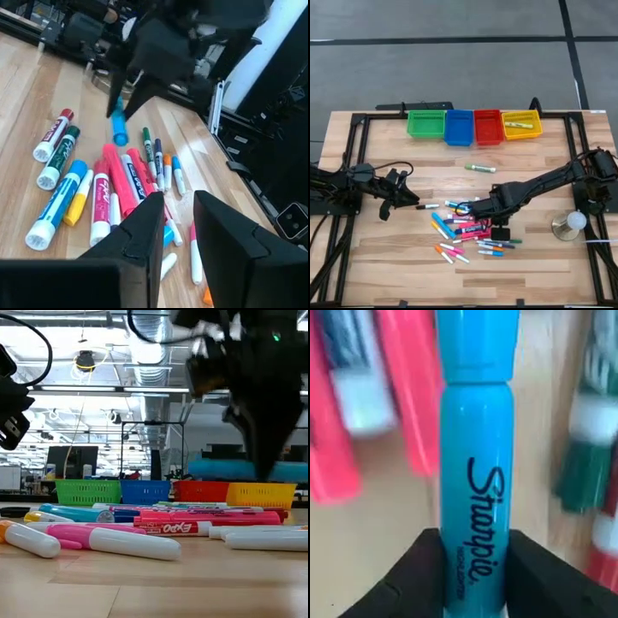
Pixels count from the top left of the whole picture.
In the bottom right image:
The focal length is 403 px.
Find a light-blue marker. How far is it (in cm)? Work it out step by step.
Location: (477, 411)
Opposite edges: (440, 471), (512, 471)
Apparent size = 512 - 440 = 72 px
Real size ~ 1.6 cm
Distance = focal length * real size / apparent size = 403 * 1.6 / 72 = 9.0 cm
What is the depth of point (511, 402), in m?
0.085
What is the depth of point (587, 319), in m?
0.138
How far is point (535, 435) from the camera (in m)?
0.148
